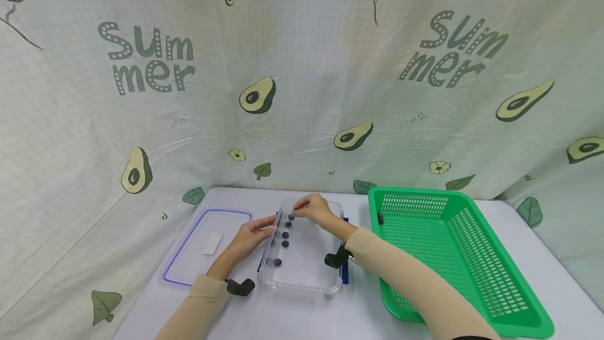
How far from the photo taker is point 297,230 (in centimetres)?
63.1

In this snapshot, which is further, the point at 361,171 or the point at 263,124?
the point at 361,171

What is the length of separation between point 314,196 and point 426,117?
0.341 meters

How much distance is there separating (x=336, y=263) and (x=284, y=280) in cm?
16.4

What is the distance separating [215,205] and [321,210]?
39.8cm

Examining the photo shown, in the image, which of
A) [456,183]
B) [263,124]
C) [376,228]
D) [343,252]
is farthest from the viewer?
[456,183]

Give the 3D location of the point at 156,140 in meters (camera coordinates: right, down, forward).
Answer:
(-0.340, -0.077, 0.508)

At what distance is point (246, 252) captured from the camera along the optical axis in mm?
495

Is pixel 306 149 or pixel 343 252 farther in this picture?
pixel 306 149

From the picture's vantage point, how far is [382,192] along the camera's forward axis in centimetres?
61.5

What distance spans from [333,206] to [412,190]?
231 mm

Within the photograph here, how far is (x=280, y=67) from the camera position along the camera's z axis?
48.0 centimetres

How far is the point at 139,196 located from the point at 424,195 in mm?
717

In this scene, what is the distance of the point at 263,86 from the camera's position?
1.702ft

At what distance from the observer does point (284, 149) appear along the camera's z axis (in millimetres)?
631

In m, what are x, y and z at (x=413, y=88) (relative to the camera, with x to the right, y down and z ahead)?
(0.241, -0.195, 0.463)

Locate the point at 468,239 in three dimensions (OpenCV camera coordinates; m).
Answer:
(0.414, 0.189, 0.534)

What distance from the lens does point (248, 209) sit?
0.688 m

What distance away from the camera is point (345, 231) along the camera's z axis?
0.440m

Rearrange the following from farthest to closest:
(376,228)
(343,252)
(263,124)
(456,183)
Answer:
1. (456,183)
2. (263,124)
3. (376,228)
4. (343,252)

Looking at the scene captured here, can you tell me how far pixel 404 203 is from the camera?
2.051 feet

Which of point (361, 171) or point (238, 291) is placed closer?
point (238, 291)

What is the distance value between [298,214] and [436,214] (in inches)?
16.14
